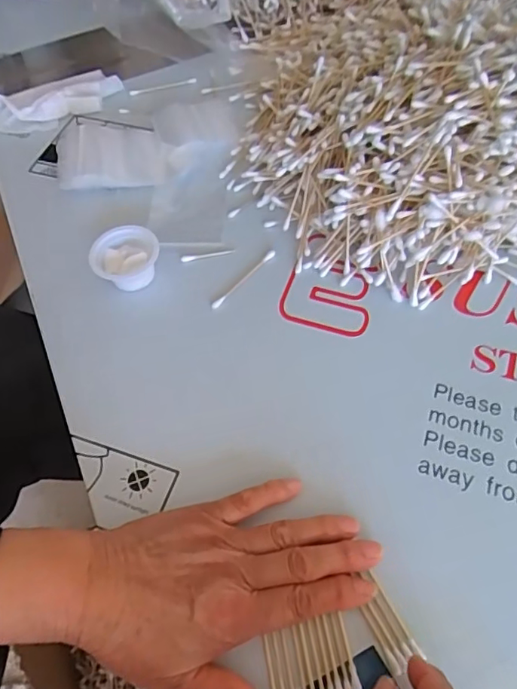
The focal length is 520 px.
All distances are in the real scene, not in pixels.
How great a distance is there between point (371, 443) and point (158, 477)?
144mm

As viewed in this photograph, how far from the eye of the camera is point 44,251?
440mm

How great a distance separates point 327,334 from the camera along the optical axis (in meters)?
0.393

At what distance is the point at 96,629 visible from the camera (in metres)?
0.263

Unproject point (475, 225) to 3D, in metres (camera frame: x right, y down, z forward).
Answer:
(0.155, -0.085, 0.371)

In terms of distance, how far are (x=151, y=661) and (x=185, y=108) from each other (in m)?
0.471

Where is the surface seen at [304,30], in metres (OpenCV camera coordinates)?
(0.051, -0.345, 0.571)

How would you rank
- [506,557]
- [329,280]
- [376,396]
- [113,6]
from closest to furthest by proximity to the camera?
1. [506,557]
2. [376,396]
3. [329,280]
4. [113,6]

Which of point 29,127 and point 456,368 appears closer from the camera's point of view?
point 456,368

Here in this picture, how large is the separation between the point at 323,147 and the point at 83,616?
0.355 m

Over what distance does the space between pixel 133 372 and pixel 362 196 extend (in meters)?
0.218

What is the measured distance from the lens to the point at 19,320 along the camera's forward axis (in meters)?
0.414

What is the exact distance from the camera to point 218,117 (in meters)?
0.525

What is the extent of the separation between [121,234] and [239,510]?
0.238 meters

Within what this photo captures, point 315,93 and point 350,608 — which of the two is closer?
point 350,608

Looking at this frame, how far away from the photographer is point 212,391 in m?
0.382

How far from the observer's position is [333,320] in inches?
15.66

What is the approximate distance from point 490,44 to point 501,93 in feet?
0.160

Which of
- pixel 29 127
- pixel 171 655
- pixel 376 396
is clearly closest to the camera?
pixel 171 655

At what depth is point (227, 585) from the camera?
0.279 metres

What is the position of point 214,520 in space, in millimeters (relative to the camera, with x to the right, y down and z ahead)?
(-26, 104, 308)

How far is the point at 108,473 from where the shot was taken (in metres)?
0.348
